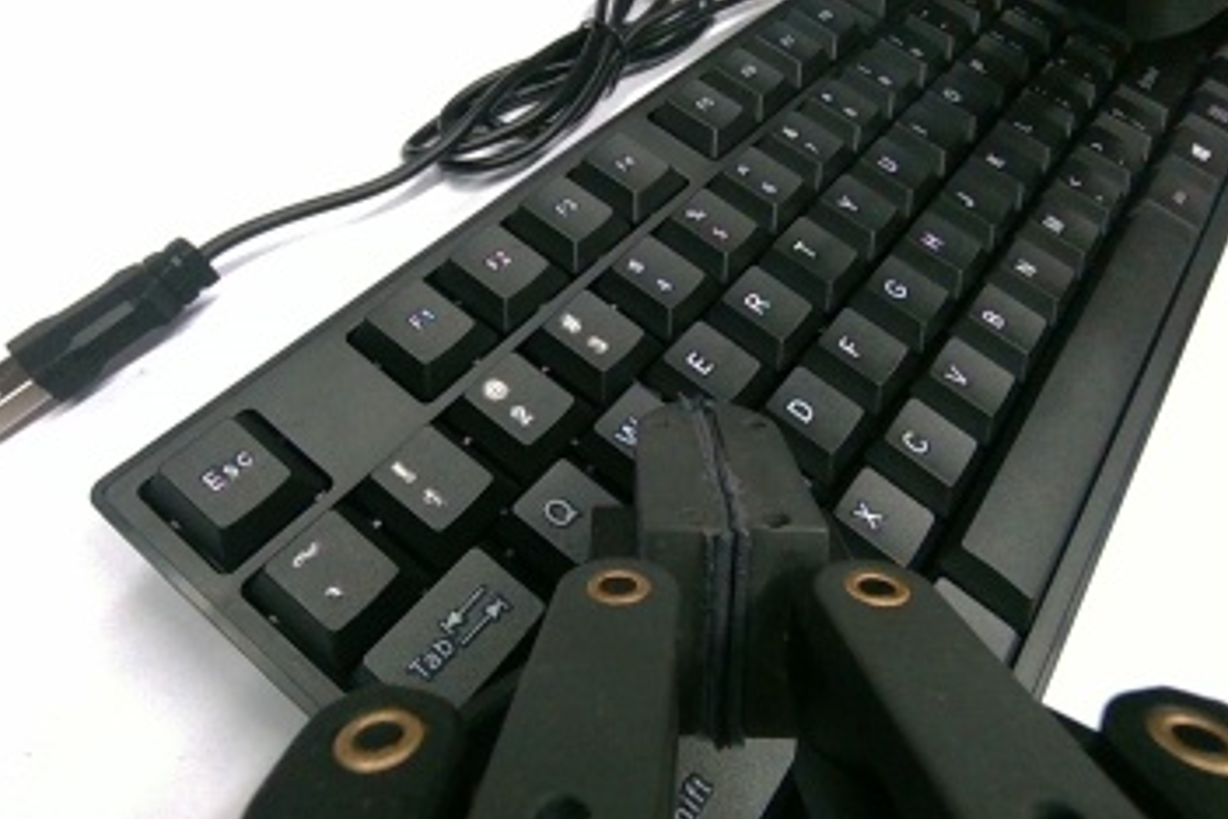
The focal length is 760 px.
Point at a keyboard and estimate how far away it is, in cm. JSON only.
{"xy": [876, 239], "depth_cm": 15.9}
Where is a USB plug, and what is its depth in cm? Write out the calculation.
Pixel: (75, 348)
Opposite edges: (63, 309), (106, 374)
Apparent size = √((106 − 63)² + (374 − 309)²) = 78 px
Actual size ≈ 1.3 cm
Distance = focal length × actual size ÷ apparent size = 760 × 1.3 ÷ 78 = 12.7 cm
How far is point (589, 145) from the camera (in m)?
0.161
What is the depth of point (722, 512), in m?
0.081
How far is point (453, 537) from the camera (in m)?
0.111
